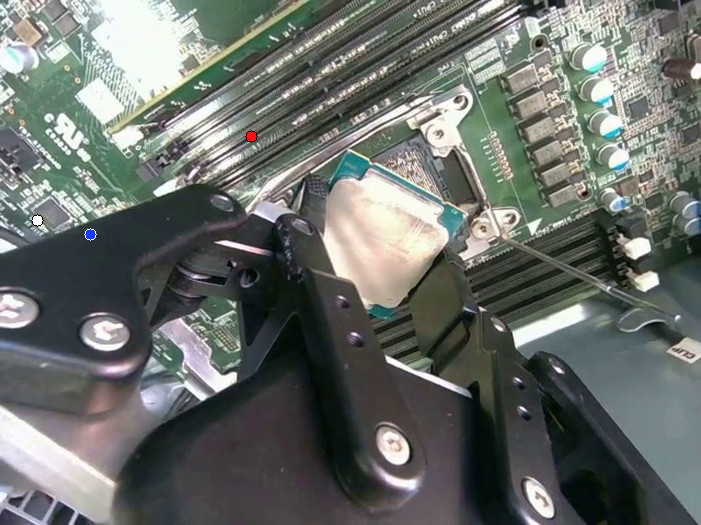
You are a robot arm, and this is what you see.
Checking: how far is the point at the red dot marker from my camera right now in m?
0.165 m from the camera.
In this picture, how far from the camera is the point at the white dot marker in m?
Around 0.185 m.
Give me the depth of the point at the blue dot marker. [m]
Looks like 0.074 m.
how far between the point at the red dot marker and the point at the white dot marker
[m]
About 0.103 m.
